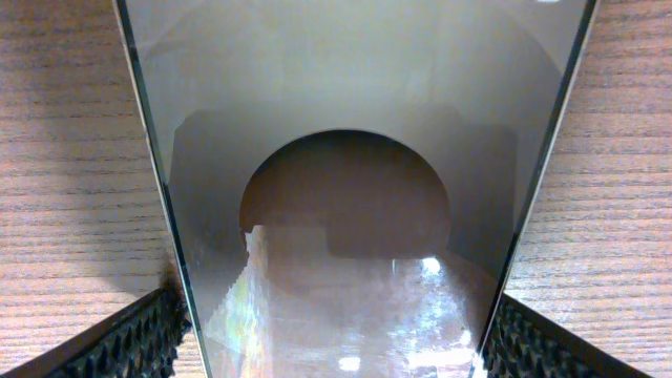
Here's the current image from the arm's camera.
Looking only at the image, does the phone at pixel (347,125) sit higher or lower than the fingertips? higher
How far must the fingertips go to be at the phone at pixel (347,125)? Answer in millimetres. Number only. 53
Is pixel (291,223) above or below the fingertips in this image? above
